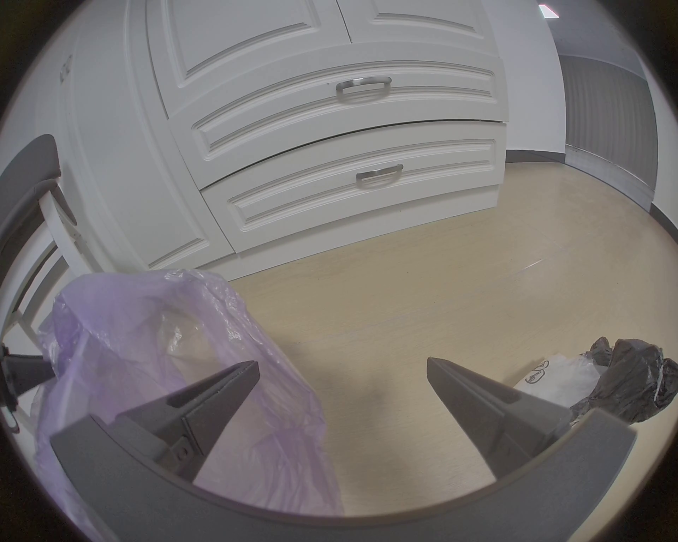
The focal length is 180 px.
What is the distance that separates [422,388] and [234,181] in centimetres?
49.7

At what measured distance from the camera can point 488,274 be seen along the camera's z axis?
0.962 feet

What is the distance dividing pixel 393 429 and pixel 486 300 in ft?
0.814

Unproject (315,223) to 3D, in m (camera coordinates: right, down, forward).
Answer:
(-0.058, -0.116, 0.428)

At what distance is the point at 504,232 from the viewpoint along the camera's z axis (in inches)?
14.45

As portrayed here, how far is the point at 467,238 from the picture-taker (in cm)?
38.9

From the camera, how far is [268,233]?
0.426 meters

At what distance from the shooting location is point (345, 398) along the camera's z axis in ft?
0.695

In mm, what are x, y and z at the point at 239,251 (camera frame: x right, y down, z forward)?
(-260, -54, 442)

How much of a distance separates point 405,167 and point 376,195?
93 millimetres

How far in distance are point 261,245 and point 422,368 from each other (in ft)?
1.442

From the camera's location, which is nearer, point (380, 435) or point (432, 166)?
point (380, 435)

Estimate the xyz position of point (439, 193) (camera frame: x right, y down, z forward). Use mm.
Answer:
(257, -201, 412)

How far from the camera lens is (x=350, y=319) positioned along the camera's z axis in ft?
1.012

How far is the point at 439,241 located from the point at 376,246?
15.5 centimetres

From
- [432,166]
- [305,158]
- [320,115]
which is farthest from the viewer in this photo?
[432,166]

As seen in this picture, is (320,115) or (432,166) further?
(432,166)

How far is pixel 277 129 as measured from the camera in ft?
0.943

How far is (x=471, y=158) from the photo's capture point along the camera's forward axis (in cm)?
35.6

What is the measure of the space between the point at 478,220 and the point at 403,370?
1.535 ft

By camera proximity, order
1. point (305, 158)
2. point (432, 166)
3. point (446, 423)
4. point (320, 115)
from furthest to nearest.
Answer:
point (432, 166) → point (305, 158) → point (320, 115) → point (446, 423)

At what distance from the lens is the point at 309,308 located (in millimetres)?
351

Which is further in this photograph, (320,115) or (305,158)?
(305,158)
